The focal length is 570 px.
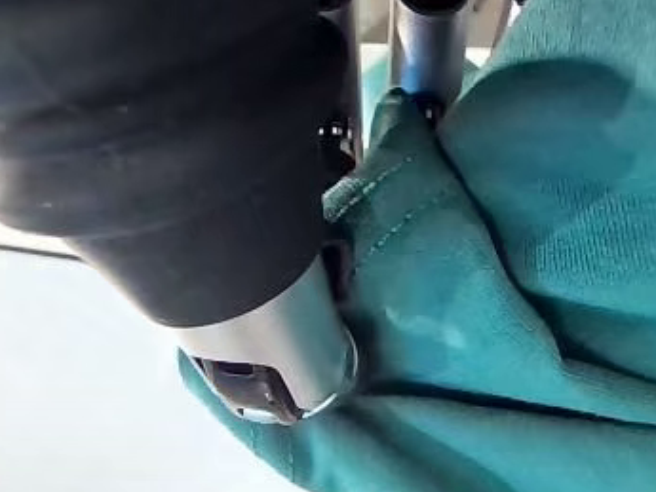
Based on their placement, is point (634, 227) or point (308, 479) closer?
point (634, 227)

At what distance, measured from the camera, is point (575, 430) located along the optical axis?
9.1 centimetres

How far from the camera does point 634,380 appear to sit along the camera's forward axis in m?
0.09

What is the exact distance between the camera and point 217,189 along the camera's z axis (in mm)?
62

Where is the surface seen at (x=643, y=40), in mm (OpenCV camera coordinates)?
(37, -24, 65)

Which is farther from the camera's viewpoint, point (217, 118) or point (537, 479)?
point (537, 479)

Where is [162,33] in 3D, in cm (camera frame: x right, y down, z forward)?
(-1.4, -1.9, 5.1)

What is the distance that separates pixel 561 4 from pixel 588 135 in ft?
0.06

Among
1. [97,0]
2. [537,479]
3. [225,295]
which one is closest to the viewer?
[97,0]

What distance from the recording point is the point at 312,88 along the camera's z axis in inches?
2.56

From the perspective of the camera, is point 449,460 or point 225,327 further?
point 449,460

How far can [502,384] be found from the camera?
90 mm

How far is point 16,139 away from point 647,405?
0.09 metres

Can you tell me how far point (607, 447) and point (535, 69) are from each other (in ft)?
0.19

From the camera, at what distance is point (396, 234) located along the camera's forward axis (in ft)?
0.28

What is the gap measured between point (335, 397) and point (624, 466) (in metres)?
0.05

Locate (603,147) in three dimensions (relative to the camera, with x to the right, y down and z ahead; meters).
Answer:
(0.036, -0.013, 0.073)

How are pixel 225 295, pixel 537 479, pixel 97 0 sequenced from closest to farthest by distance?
pixel 97 0 < pixel 225 295 < pixel 537 479

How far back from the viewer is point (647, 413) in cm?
8.6

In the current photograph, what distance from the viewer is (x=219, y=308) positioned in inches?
2.88

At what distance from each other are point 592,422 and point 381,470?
1.41 inches

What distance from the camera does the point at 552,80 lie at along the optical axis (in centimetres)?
7.2

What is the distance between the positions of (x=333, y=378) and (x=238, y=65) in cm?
5.3
